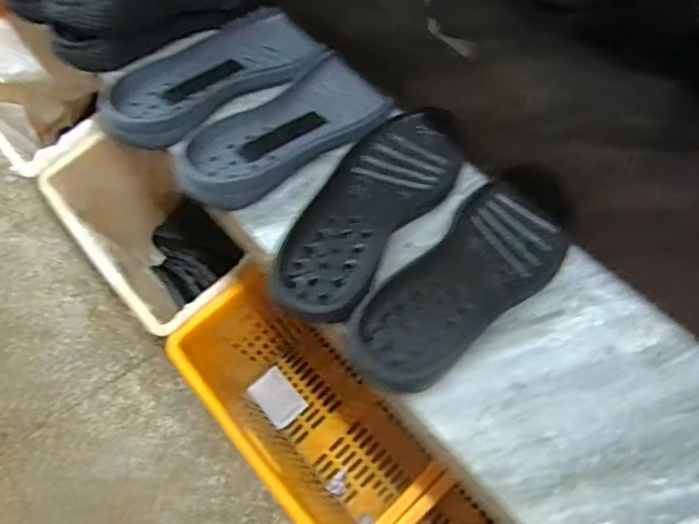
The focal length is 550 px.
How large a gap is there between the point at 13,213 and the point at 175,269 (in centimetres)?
70.2

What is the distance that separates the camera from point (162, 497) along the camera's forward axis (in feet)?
4.160

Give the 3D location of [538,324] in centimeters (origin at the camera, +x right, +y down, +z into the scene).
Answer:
(17.0, 5.6, 49.5)

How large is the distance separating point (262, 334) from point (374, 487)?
1.342 feet

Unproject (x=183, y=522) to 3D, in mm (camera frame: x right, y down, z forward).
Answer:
(-375, 588, 1239)

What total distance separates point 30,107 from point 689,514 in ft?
5.235

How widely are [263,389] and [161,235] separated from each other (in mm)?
495

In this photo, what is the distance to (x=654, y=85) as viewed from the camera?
66.9 cm

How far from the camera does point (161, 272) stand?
1343 mm

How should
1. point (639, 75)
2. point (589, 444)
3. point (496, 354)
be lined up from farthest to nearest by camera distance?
point (639, 75), point (496, 354), point (589, 444)

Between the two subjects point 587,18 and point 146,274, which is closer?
point 587,18

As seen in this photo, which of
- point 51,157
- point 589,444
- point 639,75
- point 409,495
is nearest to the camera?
point 589,444

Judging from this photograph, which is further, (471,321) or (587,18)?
(587,18)

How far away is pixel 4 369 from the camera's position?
145.2 centimetres

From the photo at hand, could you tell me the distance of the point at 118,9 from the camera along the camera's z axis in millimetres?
628

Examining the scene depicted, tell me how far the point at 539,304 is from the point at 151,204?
1.134 meters

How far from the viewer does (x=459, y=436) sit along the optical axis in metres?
0.433

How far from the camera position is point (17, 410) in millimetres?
1385

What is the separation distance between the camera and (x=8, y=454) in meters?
1.327

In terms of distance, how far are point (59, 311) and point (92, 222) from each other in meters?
0.421

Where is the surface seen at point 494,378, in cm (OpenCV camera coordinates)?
(12.2, 9.9, 46.5)

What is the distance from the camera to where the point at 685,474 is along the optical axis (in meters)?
0.426

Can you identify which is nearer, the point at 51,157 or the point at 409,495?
the point at 409,495
